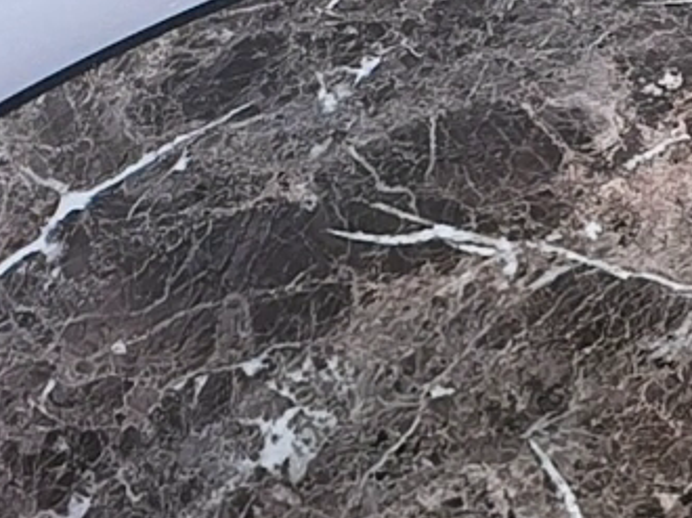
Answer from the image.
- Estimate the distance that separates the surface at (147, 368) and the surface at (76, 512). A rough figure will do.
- ~3 inches
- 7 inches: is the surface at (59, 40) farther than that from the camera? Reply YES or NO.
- YES
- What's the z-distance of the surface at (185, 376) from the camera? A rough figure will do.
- ~11 inches
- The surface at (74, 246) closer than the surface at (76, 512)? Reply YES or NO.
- NO
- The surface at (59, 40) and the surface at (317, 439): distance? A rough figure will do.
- ~11 inches
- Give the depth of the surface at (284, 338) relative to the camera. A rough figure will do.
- ~12 inches
